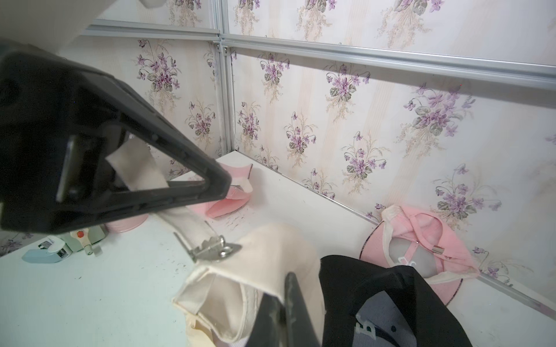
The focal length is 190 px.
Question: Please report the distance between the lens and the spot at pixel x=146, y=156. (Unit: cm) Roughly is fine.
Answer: 11 cm

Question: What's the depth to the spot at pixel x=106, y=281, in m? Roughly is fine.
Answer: 0.38 m

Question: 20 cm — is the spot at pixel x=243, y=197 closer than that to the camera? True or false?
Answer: False

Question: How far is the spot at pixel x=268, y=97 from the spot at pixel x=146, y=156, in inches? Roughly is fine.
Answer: 24 in

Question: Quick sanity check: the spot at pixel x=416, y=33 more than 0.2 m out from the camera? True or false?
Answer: True

